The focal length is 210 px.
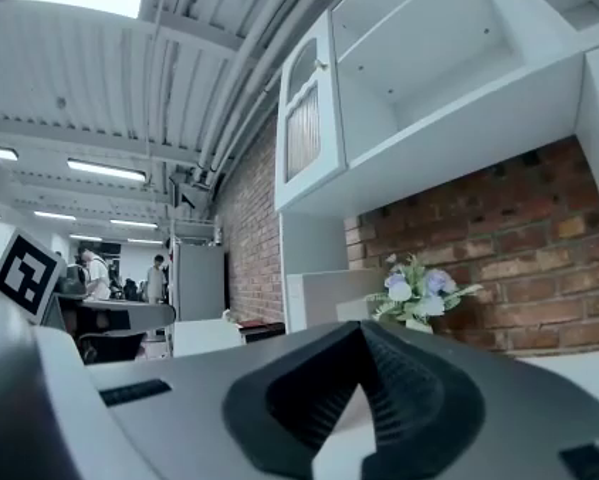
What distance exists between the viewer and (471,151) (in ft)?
0.922

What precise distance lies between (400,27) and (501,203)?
0.480 m

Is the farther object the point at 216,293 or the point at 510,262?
the point at 216,293

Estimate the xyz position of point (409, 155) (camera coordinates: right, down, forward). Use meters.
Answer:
(0.186, -0.147, 0.319)

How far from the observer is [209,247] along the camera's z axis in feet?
8.144

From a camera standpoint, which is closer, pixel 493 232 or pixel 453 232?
pixel 493 232

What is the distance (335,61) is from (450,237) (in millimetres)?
558

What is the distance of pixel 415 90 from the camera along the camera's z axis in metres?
0.476

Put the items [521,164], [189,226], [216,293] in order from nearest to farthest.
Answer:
[521,164]
[216,293]
[189,226]

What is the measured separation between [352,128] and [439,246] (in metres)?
0.381

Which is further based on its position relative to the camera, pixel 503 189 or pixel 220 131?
pixel 220 131

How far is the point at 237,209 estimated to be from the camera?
7.704 feet

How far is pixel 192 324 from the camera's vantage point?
1.767m

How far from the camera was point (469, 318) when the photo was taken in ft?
1.351

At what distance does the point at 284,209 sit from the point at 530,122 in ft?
1.928

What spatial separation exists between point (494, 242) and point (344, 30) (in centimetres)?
79.1

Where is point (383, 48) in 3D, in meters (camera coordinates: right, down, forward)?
(0.175, -0.461, 0.370)

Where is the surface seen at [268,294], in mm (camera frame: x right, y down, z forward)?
(-213, 371, 1497)

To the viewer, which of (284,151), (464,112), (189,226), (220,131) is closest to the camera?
(464,112)

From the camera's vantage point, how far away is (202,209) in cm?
395.9

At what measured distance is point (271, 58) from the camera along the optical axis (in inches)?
48.48

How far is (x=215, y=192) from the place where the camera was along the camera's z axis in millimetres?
3648

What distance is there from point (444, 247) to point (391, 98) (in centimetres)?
47.7
